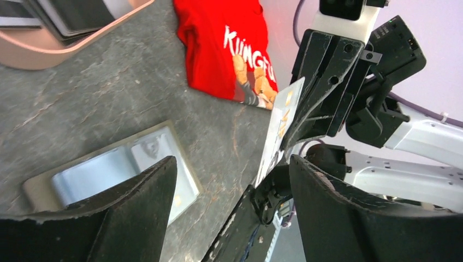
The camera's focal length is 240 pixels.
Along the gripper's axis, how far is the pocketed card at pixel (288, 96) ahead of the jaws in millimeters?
47 mm
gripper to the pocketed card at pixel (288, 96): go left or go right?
right
